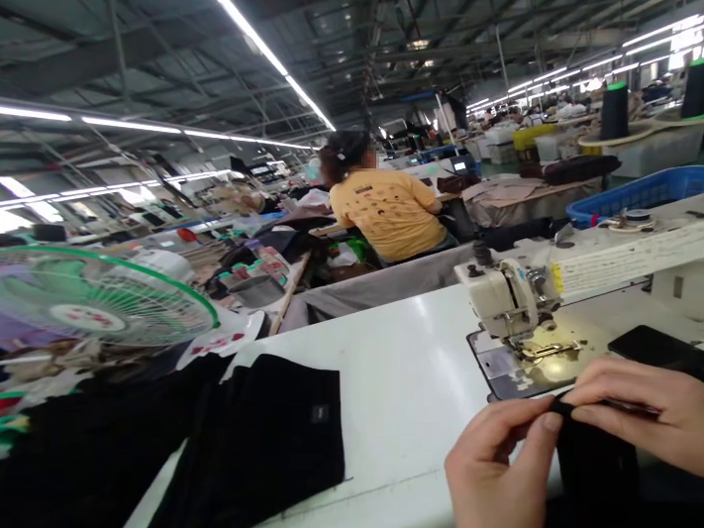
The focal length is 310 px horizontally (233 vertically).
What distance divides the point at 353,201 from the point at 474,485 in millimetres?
1472

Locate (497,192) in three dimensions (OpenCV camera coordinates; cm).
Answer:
(69.9, -48.0, 142.4)

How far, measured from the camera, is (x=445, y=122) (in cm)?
201.4

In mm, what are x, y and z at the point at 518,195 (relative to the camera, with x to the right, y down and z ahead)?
(753, -437, 1315)

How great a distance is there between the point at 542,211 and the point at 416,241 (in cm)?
67.4

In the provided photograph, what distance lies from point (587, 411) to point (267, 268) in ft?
4.17

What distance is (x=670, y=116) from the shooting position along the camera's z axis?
0.44 metres

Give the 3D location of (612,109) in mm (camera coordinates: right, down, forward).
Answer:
(431, -361, 439)

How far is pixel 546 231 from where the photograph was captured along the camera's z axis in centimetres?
97.6

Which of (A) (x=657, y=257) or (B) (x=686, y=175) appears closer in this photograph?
(A) (x=657, y=257)

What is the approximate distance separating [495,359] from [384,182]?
1210 millimetres

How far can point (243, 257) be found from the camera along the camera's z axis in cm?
186.0

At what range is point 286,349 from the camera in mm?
723

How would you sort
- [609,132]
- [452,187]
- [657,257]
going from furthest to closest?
[452,187] → [609,132] → [657,257]

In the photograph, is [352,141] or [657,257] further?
[352,141]

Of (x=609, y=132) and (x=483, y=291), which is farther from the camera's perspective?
(x=609, y=132)

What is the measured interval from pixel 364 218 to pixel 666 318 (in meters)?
1.33

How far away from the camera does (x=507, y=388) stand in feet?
1.18

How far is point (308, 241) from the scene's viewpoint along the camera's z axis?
1.74 m

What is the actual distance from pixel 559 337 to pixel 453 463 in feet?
1.10

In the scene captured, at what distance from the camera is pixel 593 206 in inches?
40.03

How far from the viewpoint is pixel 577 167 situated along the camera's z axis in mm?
1330

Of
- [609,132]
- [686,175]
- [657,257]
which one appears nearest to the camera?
[657,257]
